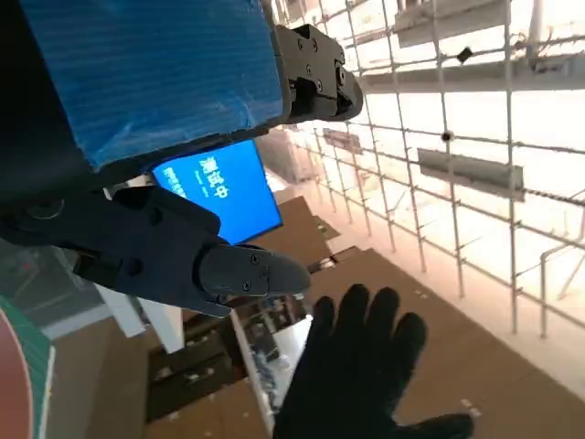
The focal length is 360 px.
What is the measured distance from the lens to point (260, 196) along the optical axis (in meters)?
1.213

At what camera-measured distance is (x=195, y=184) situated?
43.89 inches

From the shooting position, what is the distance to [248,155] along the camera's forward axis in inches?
45.54

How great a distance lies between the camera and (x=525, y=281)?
9.497 ft

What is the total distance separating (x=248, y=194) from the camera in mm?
1194

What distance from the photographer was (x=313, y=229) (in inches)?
128.47

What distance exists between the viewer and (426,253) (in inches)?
150.59
